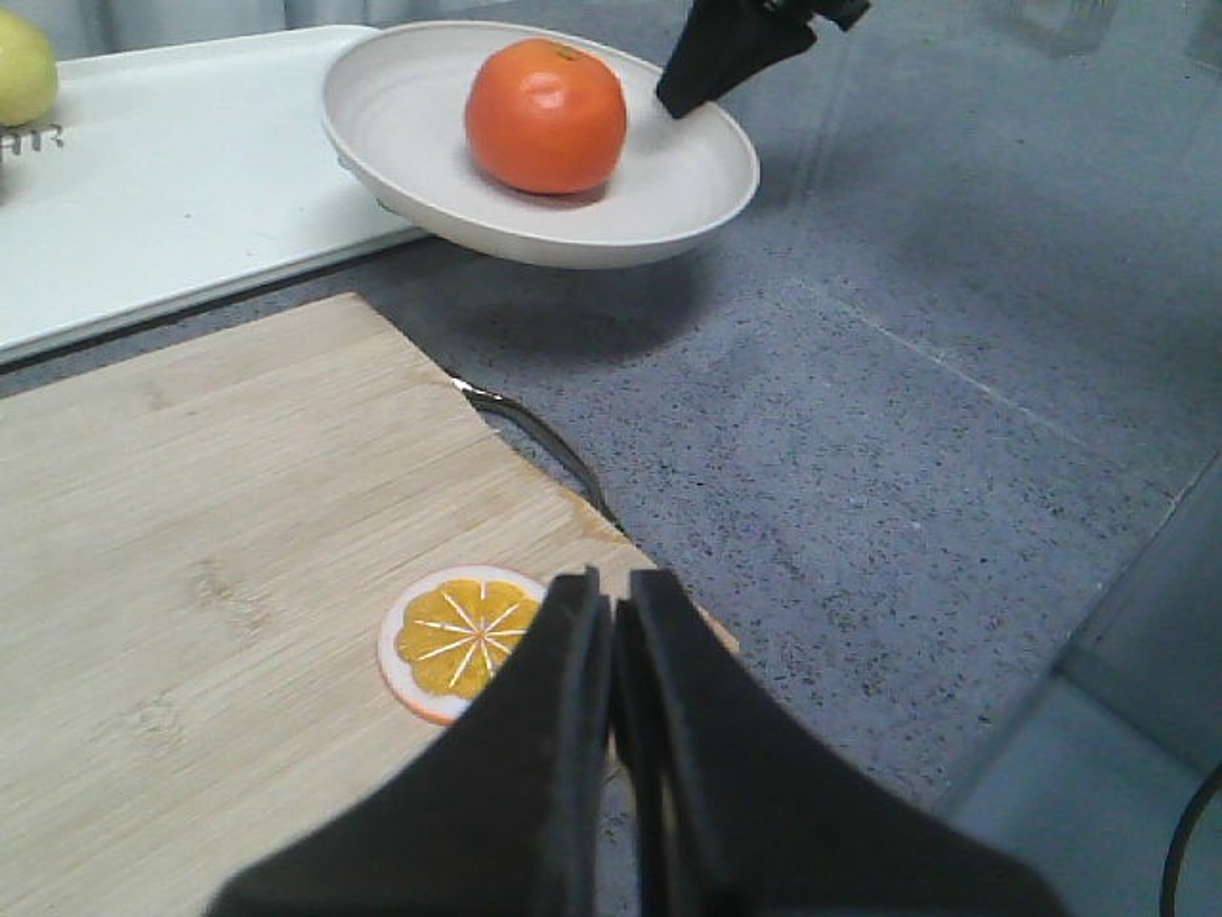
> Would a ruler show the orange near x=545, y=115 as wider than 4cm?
Yes
